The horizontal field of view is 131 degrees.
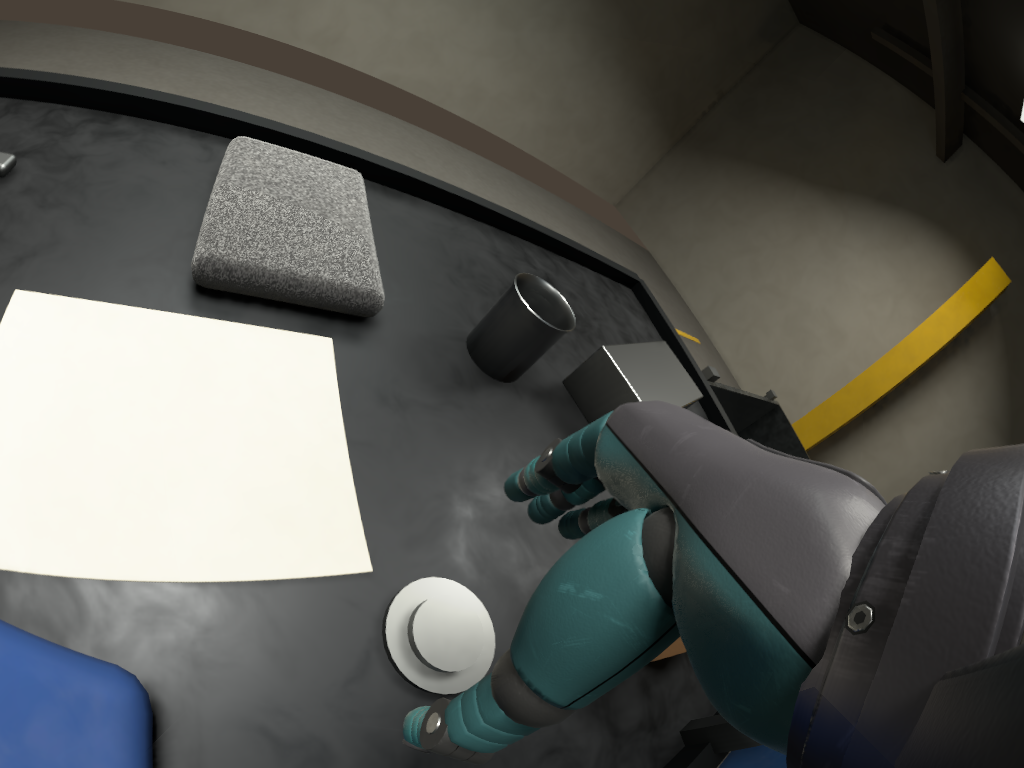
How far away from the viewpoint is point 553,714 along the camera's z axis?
79mm

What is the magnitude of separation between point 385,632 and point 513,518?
0.19 meters

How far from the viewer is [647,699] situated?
1.295ft

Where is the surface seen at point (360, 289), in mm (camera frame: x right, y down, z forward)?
(-162, -101, 452)

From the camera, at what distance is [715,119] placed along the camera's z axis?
5.26m

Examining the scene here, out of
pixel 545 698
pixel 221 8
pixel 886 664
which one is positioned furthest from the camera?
pixel 221 8

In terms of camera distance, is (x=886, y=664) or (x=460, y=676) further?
(x=460, y=676)

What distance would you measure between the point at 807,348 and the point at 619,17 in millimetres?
4406

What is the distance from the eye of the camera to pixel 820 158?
4132 mm

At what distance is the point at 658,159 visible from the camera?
596.4 centimetres

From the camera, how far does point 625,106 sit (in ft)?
16.49

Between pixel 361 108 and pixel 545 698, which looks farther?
pixel 361 108

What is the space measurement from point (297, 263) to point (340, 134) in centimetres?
282.4

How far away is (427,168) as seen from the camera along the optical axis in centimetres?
303.0

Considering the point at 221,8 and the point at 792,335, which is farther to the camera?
the point at 792,335

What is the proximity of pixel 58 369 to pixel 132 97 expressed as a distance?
0.46m

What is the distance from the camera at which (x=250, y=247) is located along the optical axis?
0.38 metres

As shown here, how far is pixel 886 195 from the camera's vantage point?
3.53 metres

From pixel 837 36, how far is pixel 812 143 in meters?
1.82

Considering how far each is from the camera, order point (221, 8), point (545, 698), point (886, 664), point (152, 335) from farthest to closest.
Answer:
point (221, 8) → point (152, 335) → point (545, 698) → point (886, 664)

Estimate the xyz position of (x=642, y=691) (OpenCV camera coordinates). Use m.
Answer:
(0.144, 0.339, 0.399)

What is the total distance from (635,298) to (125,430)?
1146 millimetres

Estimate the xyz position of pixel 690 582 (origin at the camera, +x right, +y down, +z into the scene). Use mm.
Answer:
(28, 31, 62)
